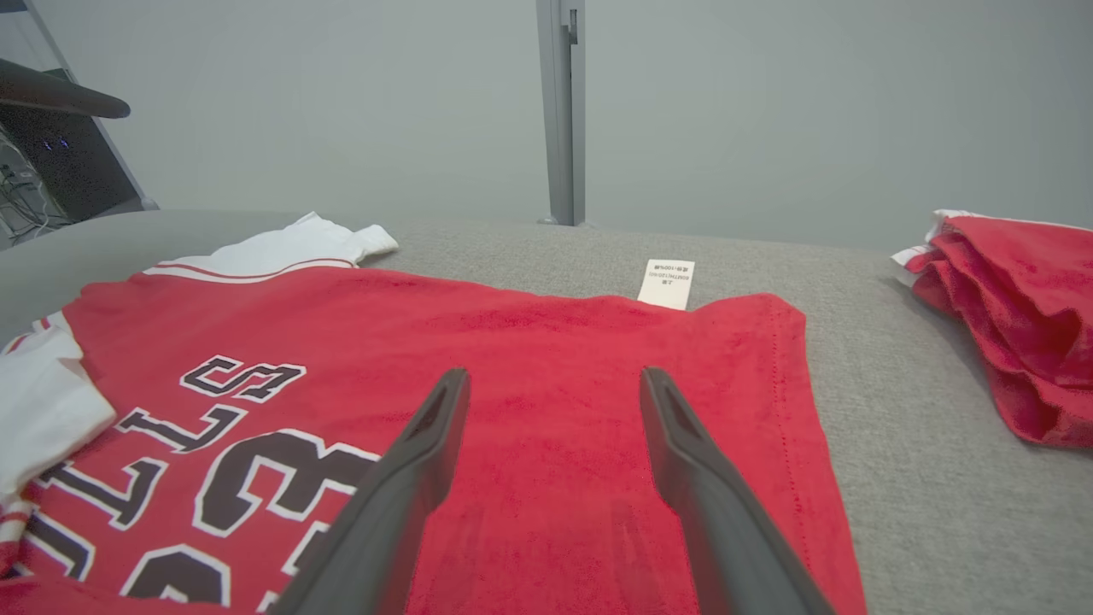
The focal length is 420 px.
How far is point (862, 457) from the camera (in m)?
0.15
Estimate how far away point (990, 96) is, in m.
0.40
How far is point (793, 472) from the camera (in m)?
0.14
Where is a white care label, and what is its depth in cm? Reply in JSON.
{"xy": [666, 287], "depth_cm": 22.3}
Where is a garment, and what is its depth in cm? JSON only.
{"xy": [263, 372], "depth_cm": 19.5}
